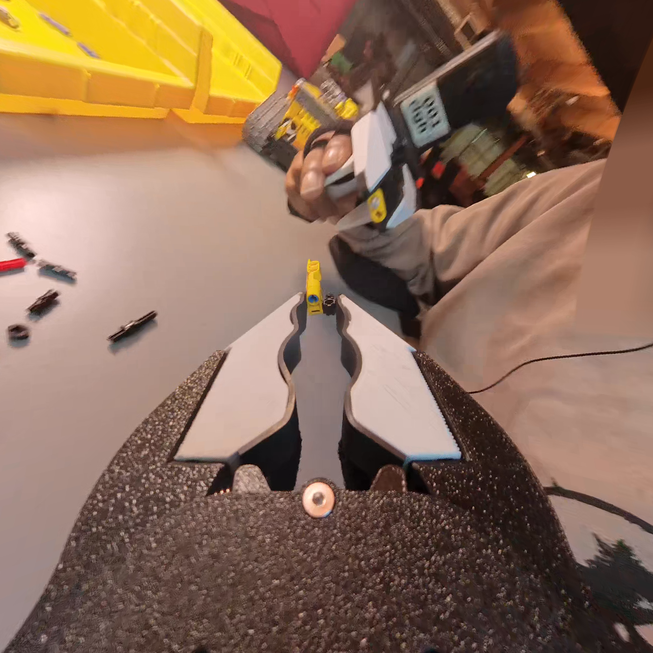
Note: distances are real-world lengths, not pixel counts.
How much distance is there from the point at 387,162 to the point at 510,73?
0.436 ft

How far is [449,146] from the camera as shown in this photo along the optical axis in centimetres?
496.5

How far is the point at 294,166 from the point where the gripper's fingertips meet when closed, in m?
0.143

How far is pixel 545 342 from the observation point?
23.7cm

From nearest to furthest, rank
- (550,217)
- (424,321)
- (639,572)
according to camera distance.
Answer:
(639,572), (550,217), (424,321)

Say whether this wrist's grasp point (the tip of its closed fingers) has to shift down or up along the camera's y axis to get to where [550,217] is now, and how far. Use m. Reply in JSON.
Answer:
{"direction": "up", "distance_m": 0.103}

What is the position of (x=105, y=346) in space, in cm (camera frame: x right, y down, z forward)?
(-12.3, 1.1, 15.2)

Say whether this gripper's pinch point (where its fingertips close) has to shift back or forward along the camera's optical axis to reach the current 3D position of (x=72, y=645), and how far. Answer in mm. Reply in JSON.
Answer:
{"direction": "back", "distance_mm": 116}

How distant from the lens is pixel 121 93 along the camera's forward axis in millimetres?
240

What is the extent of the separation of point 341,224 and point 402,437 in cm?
18.0

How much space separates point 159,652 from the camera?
3.6 centimetres

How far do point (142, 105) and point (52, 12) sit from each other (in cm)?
17.4

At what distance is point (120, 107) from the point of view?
0.269 metres

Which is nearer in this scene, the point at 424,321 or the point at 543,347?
the point at 543,347

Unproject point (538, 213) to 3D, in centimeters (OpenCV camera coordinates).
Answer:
(25.3, -13.5, 32.7)

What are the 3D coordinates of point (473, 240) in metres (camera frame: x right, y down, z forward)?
(0.209, -0.122, 0.390)

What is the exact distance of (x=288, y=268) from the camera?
30.7cm

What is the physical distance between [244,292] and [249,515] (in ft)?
0.694

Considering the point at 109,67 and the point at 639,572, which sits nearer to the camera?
the point at 639,572

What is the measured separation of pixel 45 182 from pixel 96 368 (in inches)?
5.80

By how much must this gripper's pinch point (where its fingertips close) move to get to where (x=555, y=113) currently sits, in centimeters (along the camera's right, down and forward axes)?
(414.6, -385.4, 481.4)

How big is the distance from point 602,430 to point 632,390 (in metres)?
0.032

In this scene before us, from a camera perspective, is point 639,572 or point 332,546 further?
point 639,572

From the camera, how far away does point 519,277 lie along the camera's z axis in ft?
0.962

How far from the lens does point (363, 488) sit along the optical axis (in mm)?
192

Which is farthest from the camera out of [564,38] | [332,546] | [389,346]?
[564,38]

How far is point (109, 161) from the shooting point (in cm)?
23.6
